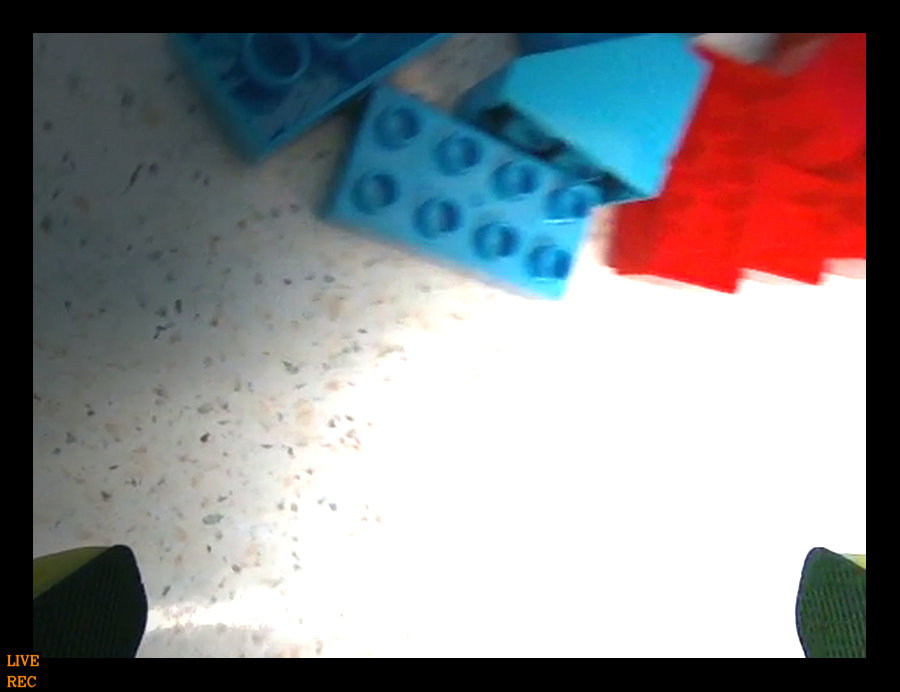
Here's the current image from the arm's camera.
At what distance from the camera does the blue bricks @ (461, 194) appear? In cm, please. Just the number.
16.4
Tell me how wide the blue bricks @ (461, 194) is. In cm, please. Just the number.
3.2
